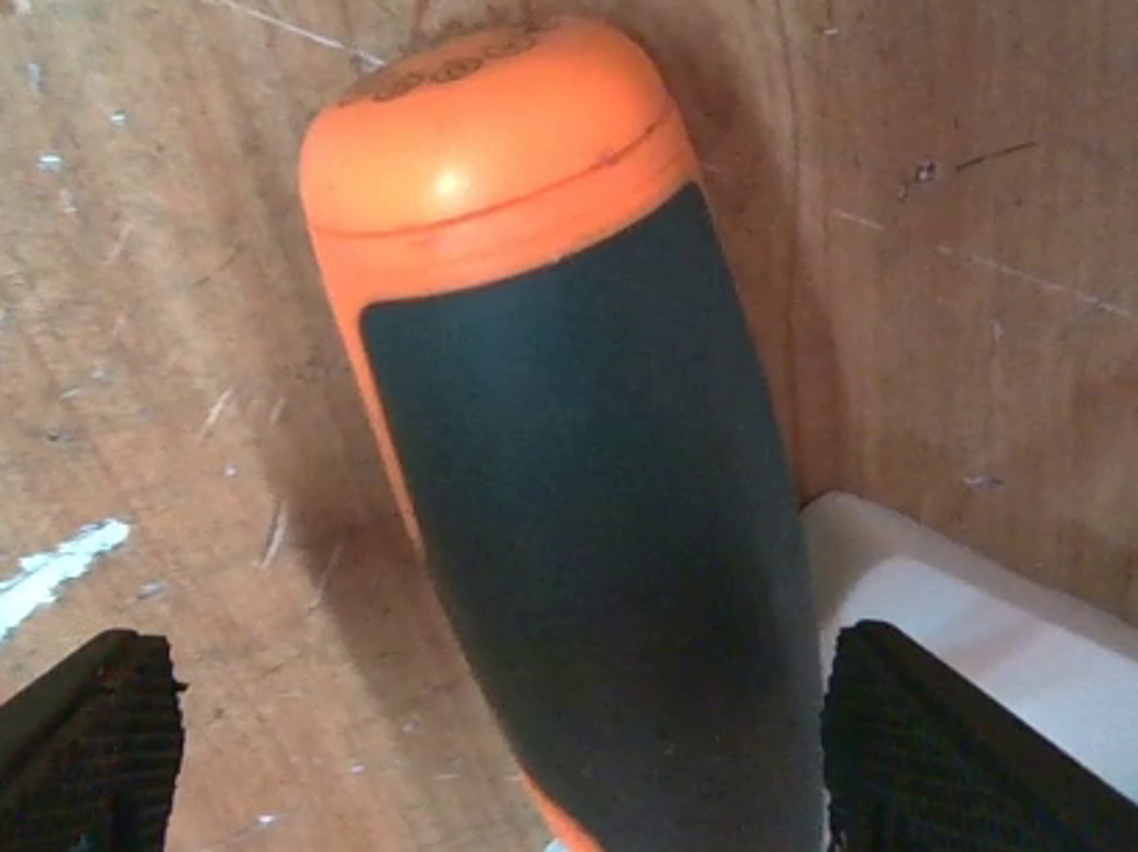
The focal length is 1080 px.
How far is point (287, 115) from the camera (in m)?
0.104
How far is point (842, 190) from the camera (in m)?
0.127
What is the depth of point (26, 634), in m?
0.119
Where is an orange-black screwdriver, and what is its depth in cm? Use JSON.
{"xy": [542, 328], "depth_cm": 8.3}
